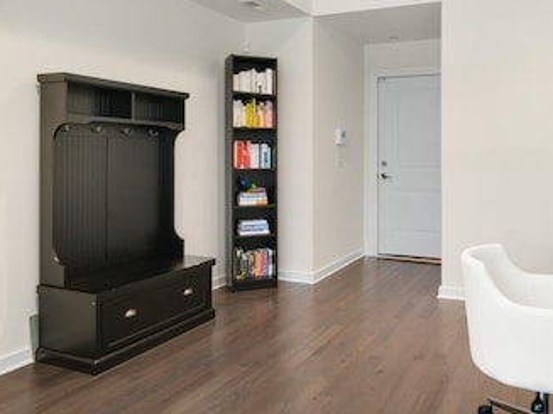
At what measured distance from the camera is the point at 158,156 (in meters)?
4.03

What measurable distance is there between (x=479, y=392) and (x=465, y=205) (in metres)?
1.84

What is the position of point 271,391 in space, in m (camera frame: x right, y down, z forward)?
(-0.01, 0.93, 2.76)

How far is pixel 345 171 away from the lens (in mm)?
5484

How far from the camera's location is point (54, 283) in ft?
10.7

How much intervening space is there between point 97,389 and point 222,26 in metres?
3.18

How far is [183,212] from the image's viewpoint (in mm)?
4375

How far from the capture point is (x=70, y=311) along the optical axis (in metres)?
3.17

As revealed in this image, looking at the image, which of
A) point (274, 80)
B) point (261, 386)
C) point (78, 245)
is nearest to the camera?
point (261, 386)

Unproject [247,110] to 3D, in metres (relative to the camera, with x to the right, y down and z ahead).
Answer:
(-0.24, -0.87, 4.57)

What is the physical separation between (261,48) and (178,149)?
1.39 metres

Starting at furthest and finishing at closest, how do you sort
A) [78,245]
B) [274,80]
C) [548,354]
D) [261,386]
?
[274,80], [78,245], [261,386], [548,354]

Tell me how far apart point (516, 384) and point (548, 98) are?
2710mm

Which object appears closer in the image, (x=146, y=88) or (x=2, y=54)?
(x=2, y=54)

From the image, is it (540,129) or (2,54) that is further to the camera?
(540,129)

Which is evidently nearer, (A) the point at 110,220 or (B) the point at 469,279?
(B) the point at 469,279

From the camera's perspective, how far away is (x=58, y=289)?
10.6ft

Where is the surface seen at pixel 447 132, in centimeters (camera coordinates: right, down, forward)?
(144, -62, 411)

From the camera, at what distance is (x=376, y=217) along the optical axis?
5.96 m

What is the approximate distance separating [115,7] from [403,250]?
3902 mm

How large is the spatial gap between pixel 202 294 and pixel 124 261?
58 centimetres

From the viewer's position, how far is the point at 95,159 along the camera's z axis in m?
3.54

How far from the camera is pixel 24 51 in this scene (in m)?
3.12
